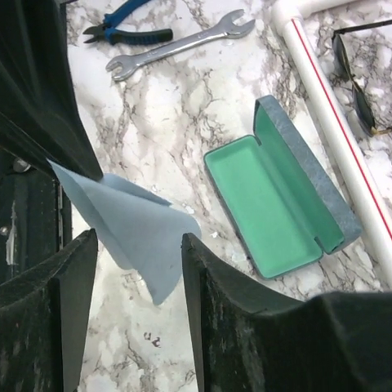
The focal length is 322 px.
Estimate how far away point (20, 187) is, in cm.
45.6
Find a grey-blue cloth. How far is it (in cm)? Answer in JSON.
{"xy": [132, 219], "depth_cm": 14.7}
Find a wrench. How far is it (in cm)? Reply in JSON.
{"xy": [180, 45], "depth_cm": 47.5}
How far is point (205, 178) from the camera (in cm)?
39.3
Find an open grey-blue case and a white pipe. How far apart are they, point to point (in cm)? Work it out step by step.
Open grey-blue case: at (278, 192), depth: about 35.5 cm
White pipe: at (340, 131), depth: about 34.3 cm
Offset across the image: about 9.0 cm
Depth offset = 35.5 - 34.3 = 1.2 cm
Straight-line distance = sqrt(offset across the image^2 + depth offset^2) = sqrt(9.0^2 + 1.2^2) = 9.1 cm
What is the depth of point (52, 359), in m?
0.086
